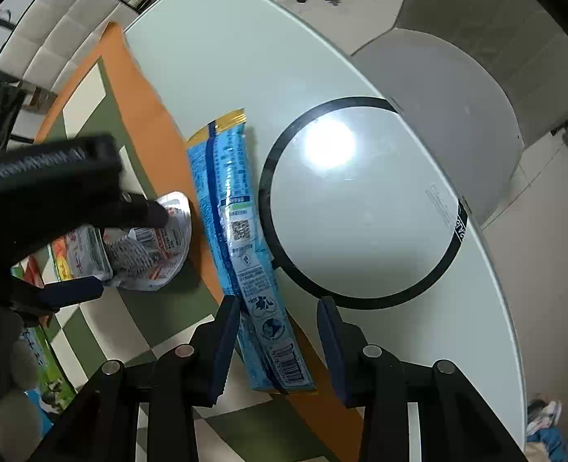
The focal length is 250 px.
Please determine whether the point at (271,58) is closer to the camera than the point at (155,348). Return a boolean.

true

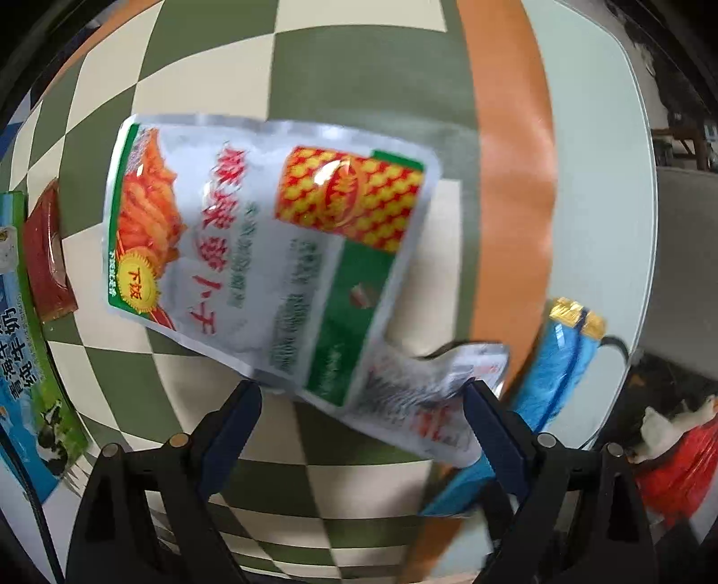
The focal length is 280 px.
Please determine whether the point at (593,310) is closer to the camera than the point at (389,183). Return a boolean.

false

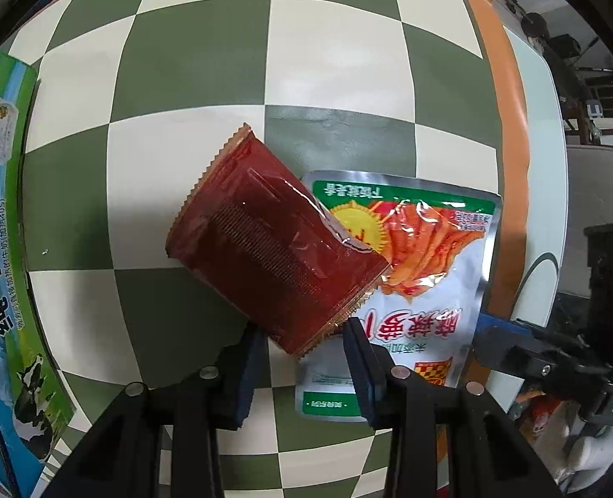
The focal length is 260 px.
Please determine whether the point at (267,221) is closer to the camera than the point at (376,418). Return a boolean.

false

